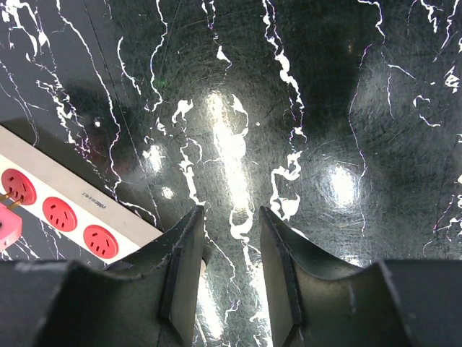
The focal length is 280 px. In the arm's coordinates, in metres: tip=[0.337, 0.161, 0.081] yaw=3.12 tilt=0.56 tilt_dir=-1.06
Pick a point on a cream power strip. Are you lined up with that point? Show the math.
Cream power strip: at (50, 191)
Spot straight below the gripper: (260, 167)
Gap right in the picture ≈ -0.179 m
Gap up in the picture ≈ -0.030 m
Picture right, in the arm's axes = (cos(yaw), sin(yaw)) = (cos(3.12), sin(3.12)) = (-1.000, 0.022)
Picture up, in the arm's axes = (-sin(yaw), cos(yaw)) = (-0.022, -1.000)
Move = gap right × picture right + gap up × picture up = -0.179 × (-1.000, 0.022) + (-0.030) × (-0.022, -1.000) = (0.180, 0.026) m
New position = tip + move = (0.337, 0.161) + (0.180, 0.026) = (0.517, 0.187) m
Length of the move = √(0.180² + 0.026²) = 0.182 m
Lined up (within 0.02 m)? 0.182 ≥ 0.02, so no
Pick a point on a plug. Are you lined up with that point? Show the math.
Plug: at (10, 220)
Spot straight below the gripper: (260, 167)
Gap right in the picture ≈ -0.196 m
Gap up in the picture ≈ -0.045 m
Picture right, in the arm's axes = (cos(yaw), sin(yaw)) = (cos(3.12), sin(3.12)) = (-1.000, 0.022)
Picture up, in the arm's axes = (-sin(yaw), cos(yaw)) = (-0.022, -1.000)
Move = gap right × picture right + gap up × picture up = -0.196 × (-1.000, 0.022) + (-0.045) × (-0.022, -1.000) = (0.197, 0.041) m
New position = tip + move = (0.337, 0.161) + (0.197, 0.041) = (0.534, 0.202) m
Length of the move = √(0.197² + 0.041²) = 0.201 m
Lined up (within 0.02 m)? 0.201 ≥ 0.02, so no
